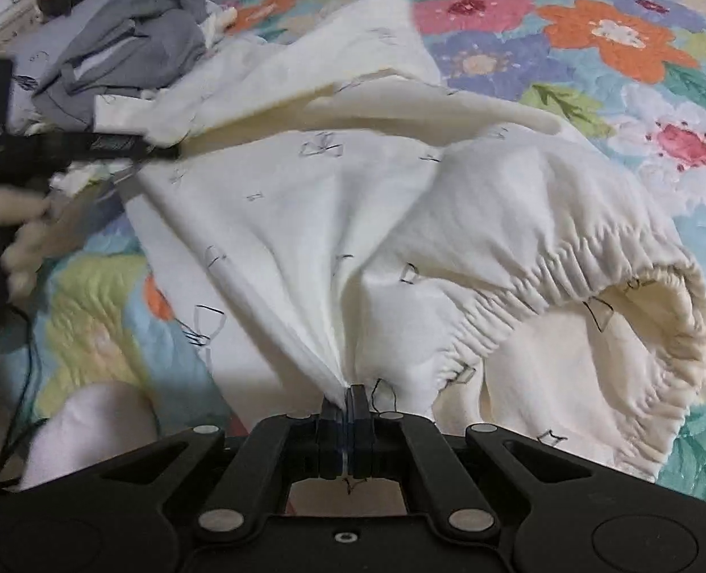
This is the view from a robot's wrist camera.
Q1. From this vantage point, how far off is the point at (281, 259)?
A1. approx. 177 mm

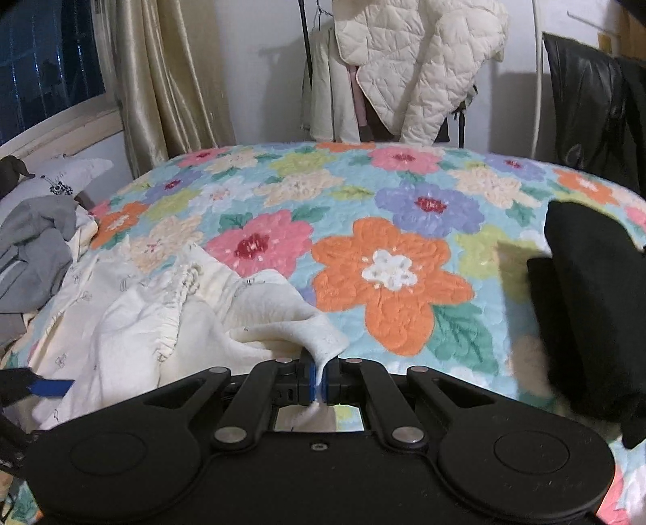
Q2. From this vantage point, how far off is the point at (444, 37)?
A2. approx. 533 mm

